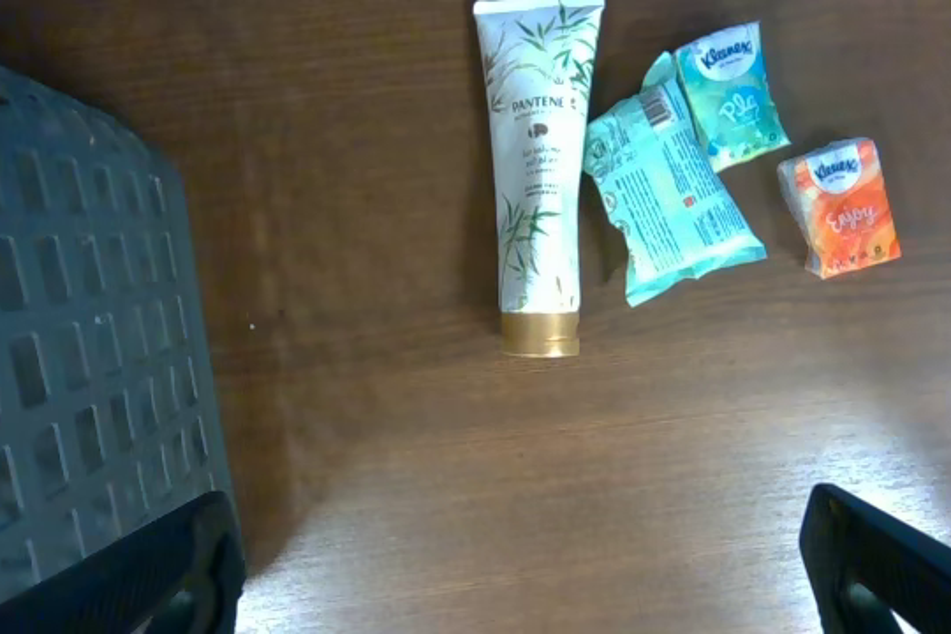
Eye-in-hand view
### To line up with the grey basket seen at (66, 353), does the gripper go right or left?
left

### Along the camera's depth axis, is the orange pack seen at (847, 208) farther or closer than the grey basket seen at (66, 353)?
farther

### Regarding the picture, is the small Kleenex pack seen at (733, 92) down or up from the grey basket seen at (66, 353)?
up

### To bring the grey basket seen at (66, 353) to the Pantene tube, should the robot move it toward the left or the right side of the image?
right

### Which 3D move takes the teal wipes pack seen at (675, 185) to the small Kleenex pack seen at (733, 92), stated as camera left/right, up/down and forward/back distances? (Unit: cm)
right by 3.3cm / up by 5.3cm / back by 0.2cm

